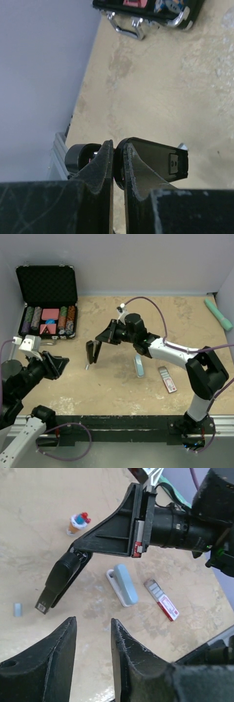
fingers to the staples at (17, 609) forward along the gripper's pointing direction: 0.157 m
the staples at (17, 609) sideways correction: left 0.160 m
